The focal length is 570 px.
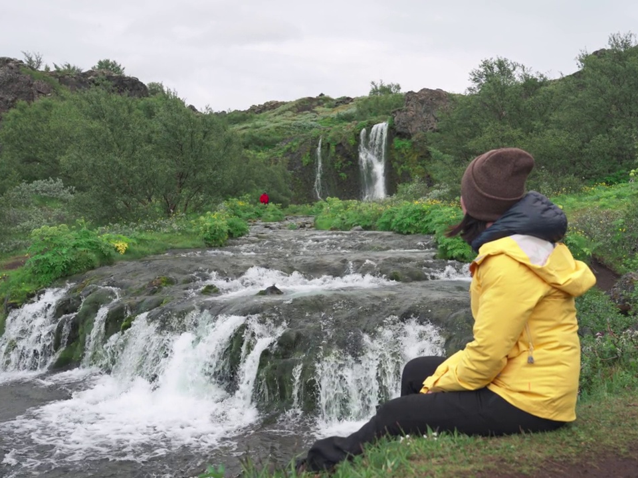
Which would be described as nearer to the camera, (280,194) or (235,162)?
(235,162)

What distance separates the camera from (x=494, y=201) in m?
3.40

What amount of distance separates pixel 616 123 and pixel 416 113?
21.8 metres

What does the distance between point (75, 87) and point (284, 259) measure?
5660cm

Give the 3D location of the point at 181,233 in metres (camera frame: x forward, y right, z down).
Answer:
(22.38, -5.27, -0.22)

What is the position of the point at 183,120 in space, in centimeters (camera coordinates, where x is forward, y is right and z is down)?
(2713, -629, -555)

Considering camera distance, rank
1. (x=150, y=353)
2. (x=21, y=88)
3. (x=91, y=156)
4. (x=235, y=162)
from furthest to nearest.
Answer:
1. (x=21, y=88)
2. (x=235, y=162)
3. (x=91, y=156)
4. (x=150, y=353)

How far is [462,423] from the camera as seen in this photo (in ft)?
11.5

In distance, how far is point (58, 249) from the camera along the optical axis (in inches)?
643

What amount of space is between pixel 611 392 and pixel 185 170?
24.3m

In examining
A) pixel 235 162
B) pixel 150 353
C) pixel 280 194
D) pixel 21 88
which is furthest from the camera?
pixel 21 88

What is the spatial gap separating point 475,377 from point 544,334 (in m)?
0.47

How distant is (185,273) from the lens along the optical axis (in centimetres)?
1478

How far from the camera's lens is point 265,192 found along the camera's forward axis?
41735mm

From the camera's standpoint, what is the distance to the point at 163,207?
86.8 ft

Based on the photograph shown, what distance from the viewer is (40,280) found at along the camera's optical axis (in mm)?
15874

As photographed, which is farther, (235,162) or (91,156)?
(235,162)

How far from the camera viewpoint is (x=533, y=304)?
302 centimetres

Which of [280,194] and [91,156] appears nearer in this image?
[91,156]

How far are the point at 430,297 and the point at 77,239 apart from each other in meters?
11.2

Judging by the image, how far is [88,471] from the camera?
23.5 ft

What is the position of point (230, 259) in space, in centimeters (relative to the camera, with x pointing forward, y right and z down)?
(1671, -253, 61)

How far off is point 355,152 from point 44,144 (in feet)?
82.8
